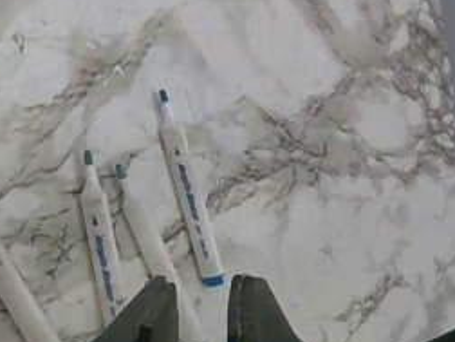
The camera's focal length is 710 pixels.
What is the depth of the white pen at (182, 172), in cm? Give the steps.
Actual span ≈ 11.1 cm
Edges: (159, 91), (216, 285)
Apparent span = √((216 − 159)² + (285 − 91)²) = 202 px
Distance = focal length × actual span / apparent span = 710 × 11.1 / 202 = 39.0 cm
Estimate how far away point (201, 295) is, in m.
0.399
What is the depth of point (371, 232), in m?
0.543
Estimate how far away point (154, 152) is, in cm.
37.8
